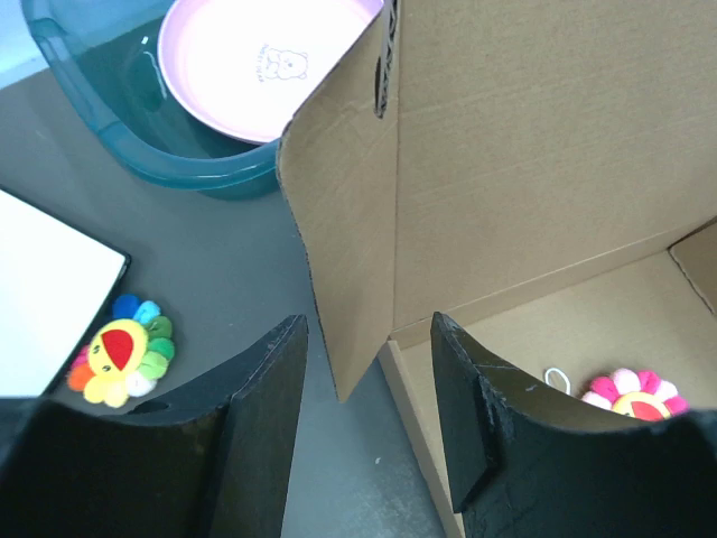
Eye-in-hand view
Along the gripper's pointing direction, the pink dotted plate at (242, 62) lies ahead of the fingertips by 0.294 m.
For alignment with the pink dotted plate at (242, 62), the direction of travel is left.
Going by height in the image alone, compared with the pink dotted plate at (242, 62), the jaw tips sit lower.
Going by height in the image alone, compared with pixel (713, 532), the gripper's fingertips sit higher.
